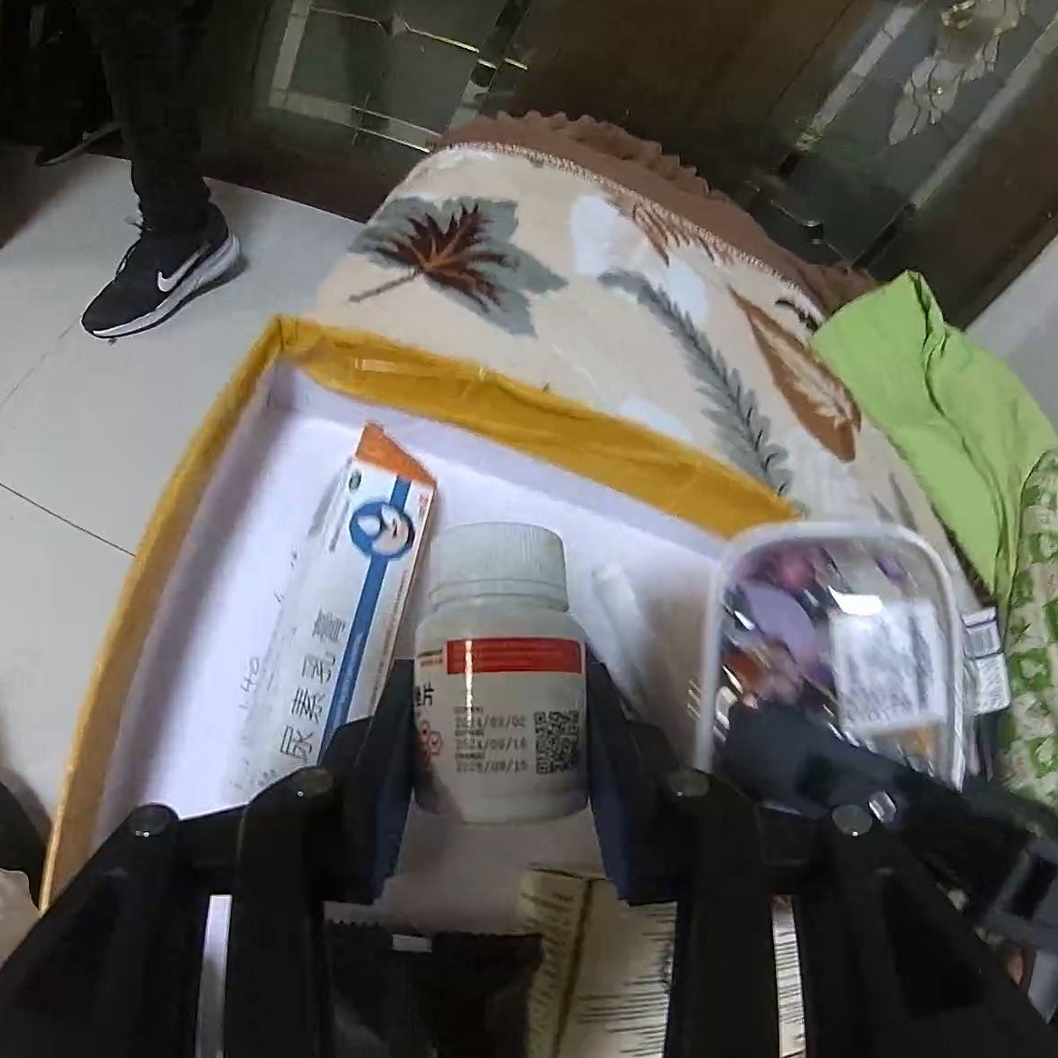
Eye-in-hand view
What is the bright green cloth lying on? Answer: The leaf-patterned fabric
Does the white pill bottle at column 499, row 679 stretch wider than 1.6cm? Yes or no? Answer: yes
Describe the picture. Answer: A black gripper holds a white bottle with a red-striped label over a yellow-edged box containing a cream carton and other items, with leaf-patterned fabric and a person's black Nike shoe behind.
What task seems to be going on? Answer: The gripper seems to be picking up or placing a white bottle at a shallow box.
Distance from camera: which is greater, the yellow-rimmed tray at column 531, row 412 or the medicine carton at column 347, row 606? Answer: yellow-rimmed tray
